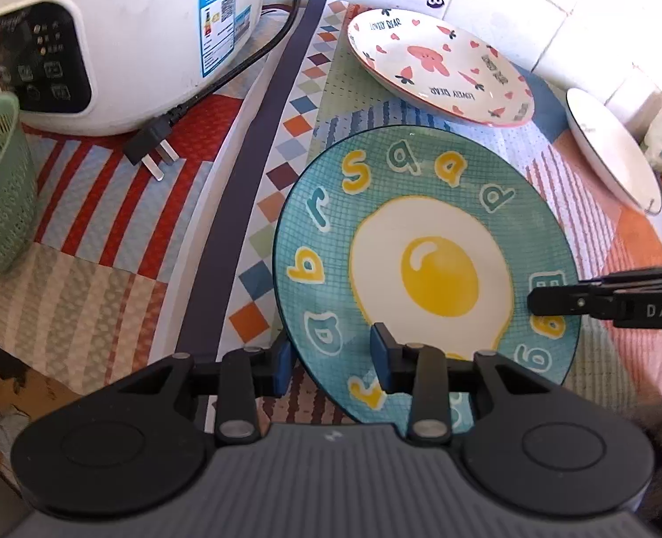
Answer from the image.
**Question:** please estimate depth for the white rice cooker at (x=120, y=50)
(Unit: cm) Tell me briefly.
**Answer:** Its depth is about 12.6 cm.

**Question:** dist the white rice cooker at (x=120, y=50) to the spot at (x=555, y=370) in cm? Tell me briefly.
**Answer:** Around 30.3 cm.

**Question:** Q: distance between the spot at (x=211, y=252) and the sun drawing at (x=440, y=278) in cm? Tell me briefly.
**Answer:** It comes to 13.7 cm.

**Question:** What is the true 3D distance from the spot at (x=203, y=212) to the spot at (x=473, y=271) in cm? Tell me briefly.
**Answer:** roughly 17.3 cm

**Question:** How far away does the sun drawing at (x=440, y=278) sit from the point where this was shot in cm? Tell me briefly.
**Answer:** It's roughly 18.8 cm from the lens.

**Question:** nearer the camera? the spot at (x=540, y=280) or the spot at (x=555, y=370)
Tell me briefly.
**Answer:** The spot at (x=555, y=370) sits closer.

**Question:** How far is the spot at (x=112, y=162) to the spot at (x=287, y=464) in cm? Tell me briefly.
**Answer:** 24.1 cm or so.

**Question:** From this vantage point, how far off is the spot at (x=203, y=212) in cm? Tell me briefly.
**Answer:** Depth: 19.4 cm.

